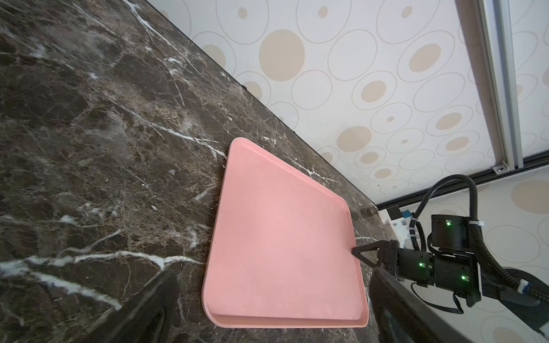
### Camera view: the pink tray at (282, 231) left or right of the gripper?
Confirmed: right.

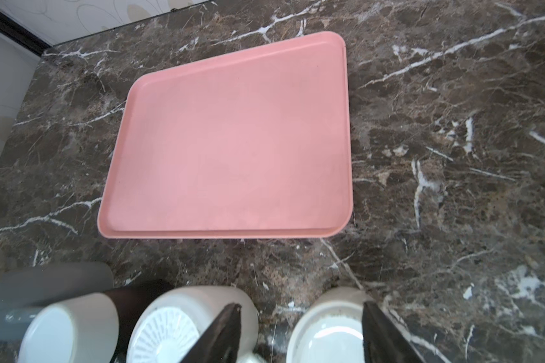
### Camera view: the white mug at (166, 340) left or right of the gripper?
Confirmed: left.

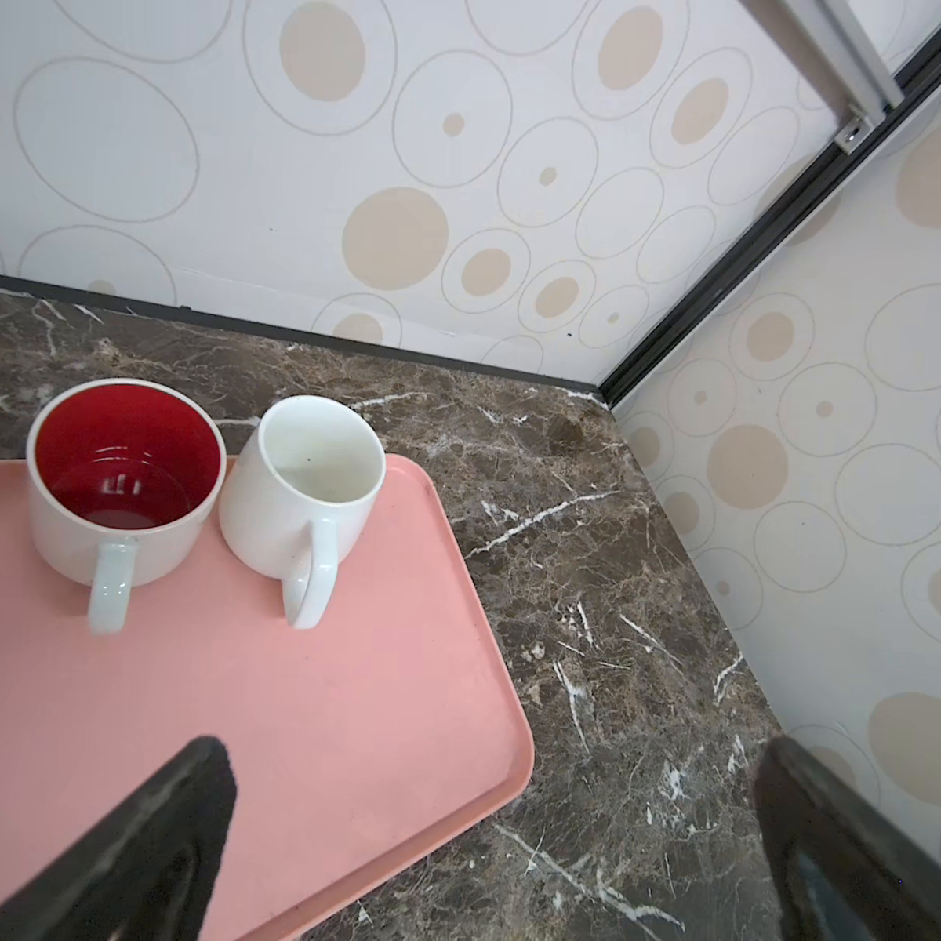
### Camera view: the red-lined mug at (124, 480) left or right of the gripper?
Confirmed: left.

